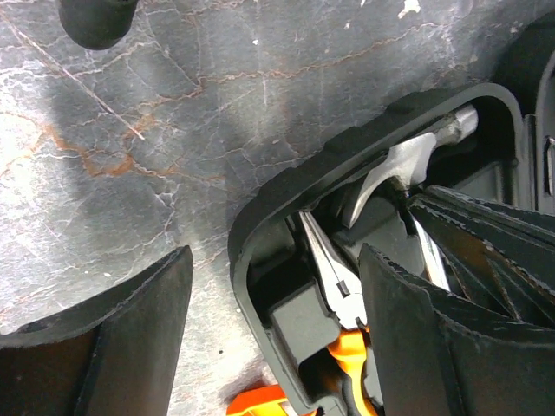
### How far do you reckon point (x=450, y=237) is from point (x=397, y=138) (centimeters)?
around 4.5 cm

### Is point (x=305, y=254) more in the foreground than point (x=397, y=138)?
no

### Please tell me the depth of point (x=310, y=280) as seen from the camera. I need it in centimeters.
around 15.8 cm

### In three-dimensional space, how far apart are point (x=305, y=254) and point (x=310, y=280) (centimeters)?
around 1.3 cm

